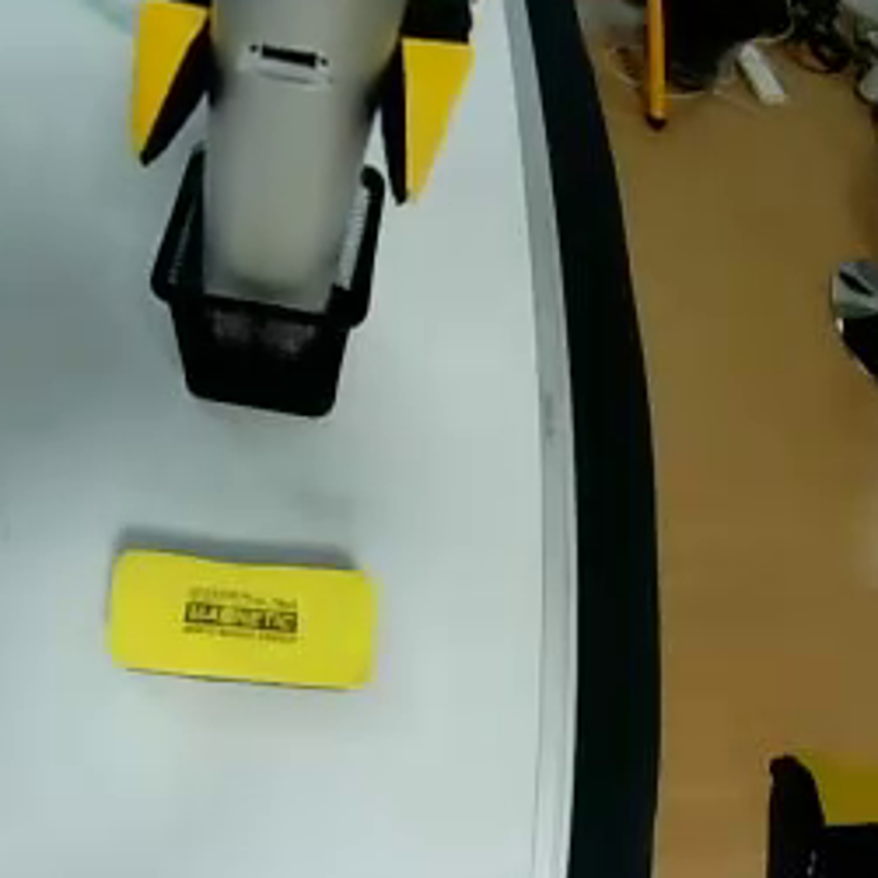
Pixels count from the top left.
Query: is the yellow eraser at <285, 624> over 0.03m wide
(yes/no)
Result: Yes
Query: The yellow eraser at <285, 624> — how long is it?
Result: 0.108m
